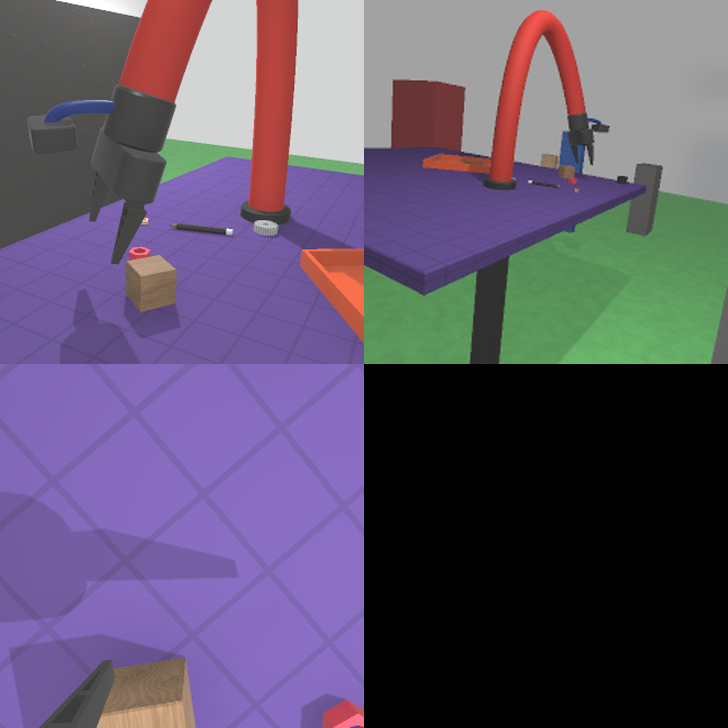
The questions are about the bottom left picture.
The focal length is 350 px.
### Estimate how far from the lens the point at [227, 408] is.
170 mm or so.

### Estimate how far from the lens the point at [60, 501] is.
178 mm or so.

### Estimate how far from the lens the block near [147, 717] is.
142 mm or so.

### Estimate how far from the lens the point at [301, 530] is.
174 mm or so.

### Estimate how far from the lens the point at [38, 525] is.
180 mm or so.

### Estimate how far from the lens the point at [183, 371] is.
169 mm or so.

